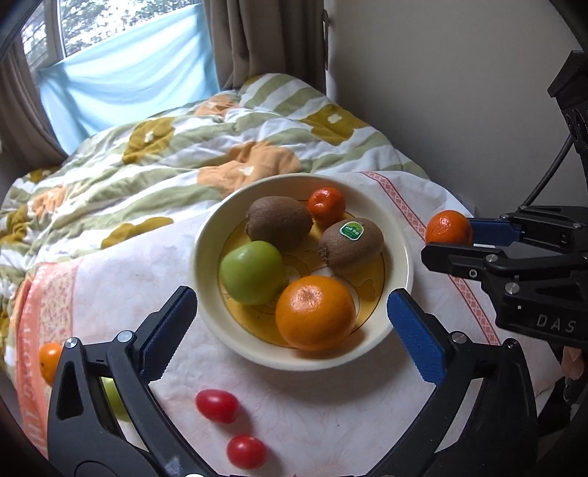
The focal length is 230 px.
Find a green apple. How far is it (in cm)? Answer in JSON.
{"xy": [254, 277], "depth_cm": 16.1}
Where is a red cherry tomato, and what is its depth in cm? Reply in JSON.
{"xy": [219, 406], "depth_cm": 11.7}
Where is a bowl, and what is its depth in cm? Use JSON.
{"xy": [227, 216], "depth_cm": 22.9}
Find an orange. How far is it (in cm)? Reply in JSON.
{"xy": [315, 308], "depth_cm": 13.9}
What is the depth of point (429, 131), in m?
0.668
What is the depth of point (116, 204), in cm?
54.2
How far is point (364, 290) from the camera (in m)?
0.193
